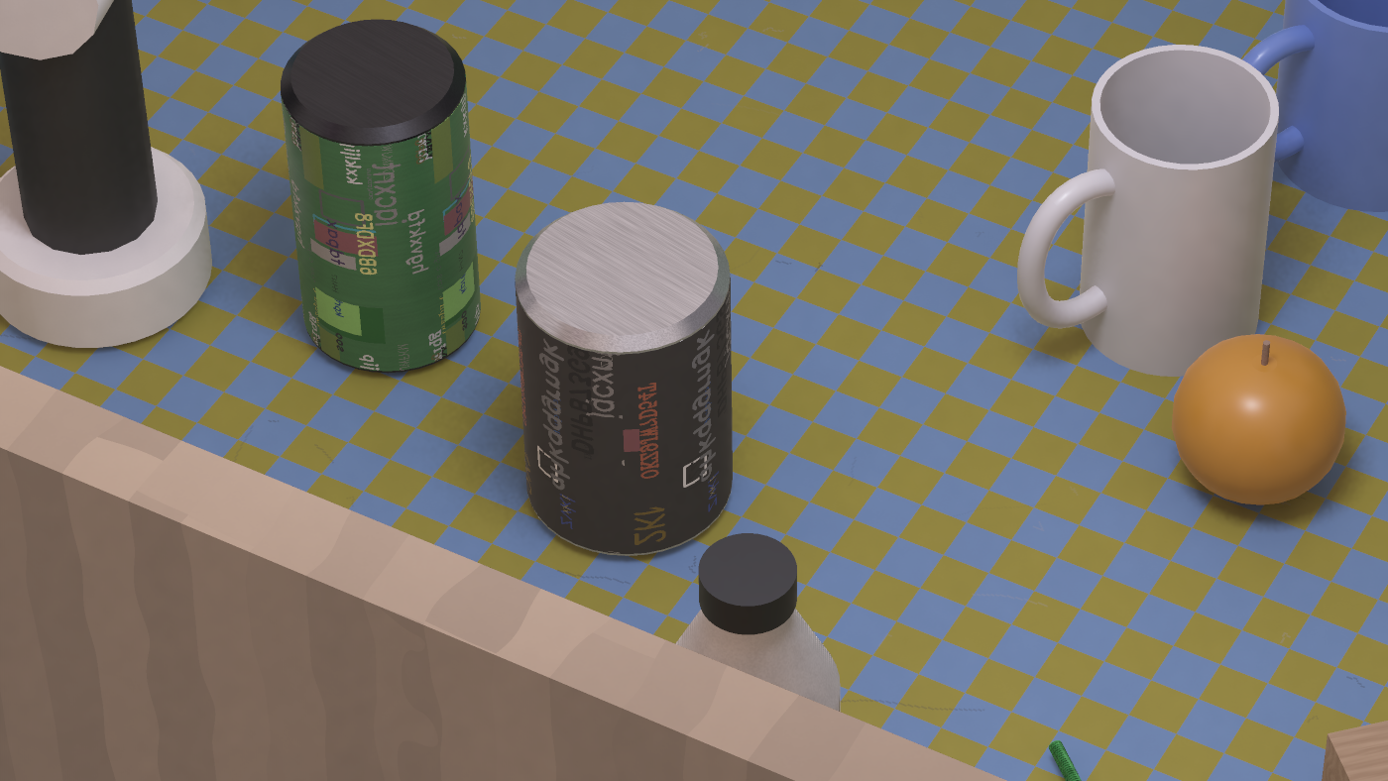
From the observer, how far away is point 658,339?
1.589 metres

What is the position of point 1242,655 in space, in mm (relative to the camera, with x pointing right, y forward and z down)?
(190, 1628, 92)

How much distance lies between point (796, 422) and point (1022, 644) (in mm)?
133

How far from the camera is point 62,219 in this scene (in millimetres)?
1716

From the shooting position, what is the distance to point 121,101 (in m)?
1.686

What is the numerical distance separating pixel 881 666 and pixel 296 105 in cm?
28.5

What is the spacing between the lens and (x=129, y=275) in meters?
1.720

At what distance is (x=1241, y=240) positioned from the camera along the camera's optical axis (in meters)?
1.685

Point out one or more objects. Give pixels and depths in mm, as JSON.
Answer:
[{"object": "can", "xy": [626, 377], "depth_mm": 1596}]

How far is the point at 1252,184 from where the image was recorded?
1.668 m

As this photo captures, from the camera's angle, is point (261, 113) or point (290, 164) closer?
point (290, 164)

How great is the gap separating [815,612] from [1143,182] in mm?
192

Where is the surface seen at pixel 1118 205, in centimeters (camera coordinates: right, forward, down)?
(15.2, 167.6, -6.6)

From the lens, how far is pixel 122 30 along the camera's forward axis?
5.474ft

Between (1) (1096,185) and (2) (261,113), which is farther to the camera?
(2) (261,113)

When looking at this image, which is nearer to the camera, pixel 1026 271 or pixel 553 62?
pixel 1026 271

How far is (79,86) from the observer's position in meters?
1.669

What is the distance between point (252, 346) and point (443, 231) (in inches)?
3.95
